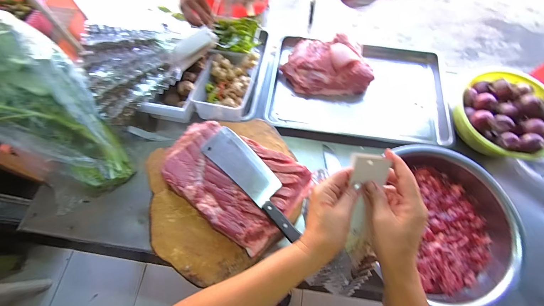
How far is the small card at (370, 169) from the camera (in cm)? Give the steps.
Opposite edges: (351, 164), (391, 164)
Real size: about 5.5 cm
Apparent size = 391 - 351 = 40 px
Focal length: about 250 px
Distance = focal length * real size / apparent size = 250 * 5.5 / 40 = 34.4 cm
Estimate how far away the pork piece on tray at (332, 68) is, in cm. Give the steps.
Opposite edges: (279, 69), (372, 69)
Real size: about 31.7 cm
Apparent size = 372 - 279 = 93 px
Distance = focal length * real size / apparent size = 250 * 31.7 / 93 = 85.2 cm
